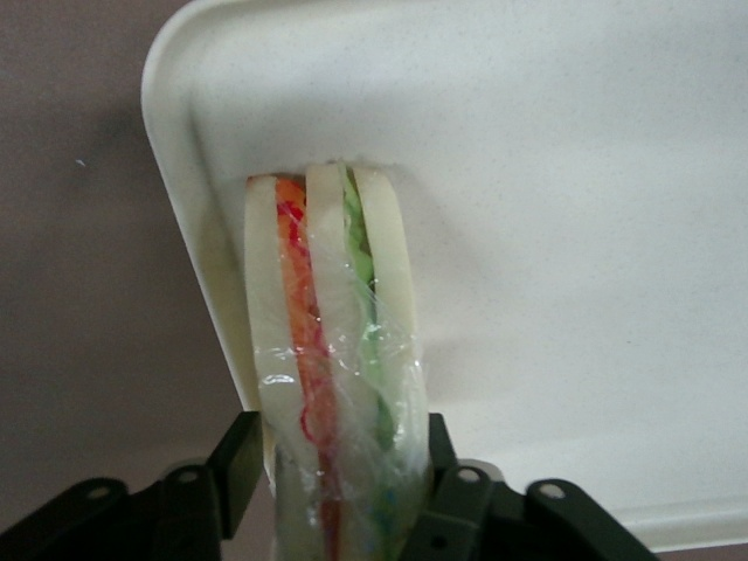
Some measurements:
Q: Looking through the gripper camera, what's the vertical distance between the gripper's aim line and the cream tray at pixel <561, 234>? A rough figure will do.
A: 3 inches up
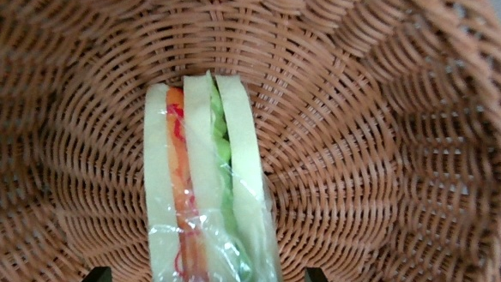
Q: Looking through the gripper camera, what's the vertical distance between the gripper's aim line and the sandwich at pixel <208, 238>? A rough figure will do.
A: 1 inch up
